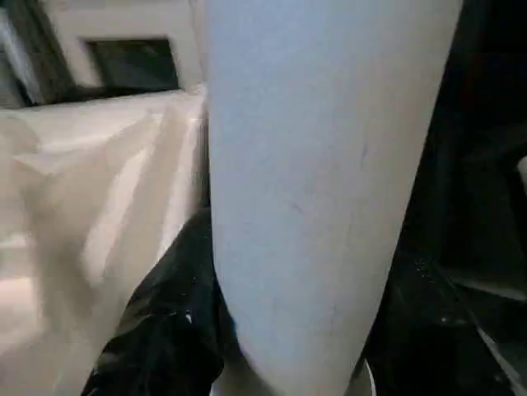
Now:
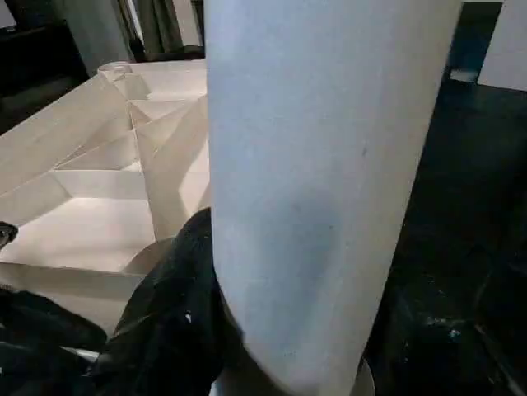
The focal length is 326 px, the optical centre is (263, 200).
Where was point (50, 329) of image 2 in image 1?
out of view
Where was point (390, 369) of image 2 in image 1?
on the gripper
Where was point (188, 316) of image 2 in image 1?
on the gripper
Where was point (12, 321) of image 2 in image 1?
out of view
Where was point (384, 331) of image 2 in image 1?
on the gripper
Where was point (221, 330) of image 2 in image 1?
on the gripper
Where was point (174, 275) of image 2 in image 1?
on the gripper
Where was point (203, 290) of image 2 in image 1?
on the gripper
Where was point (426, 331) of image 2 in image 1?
on the gripper
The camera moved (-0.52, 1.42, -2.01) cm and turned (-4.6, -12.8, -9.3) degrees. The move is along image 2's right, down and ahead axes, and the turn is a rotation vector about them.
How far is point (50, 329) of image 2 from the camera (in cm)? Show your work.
Match in image 1: out of view, so can't triangulate
Estimated depth ≈ 19.8 cm
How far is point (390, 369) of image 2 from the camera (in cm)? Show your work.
Match in image 1: it moves with the camera, so can't triangulate
Estimated depth ≈ 7.0 cm
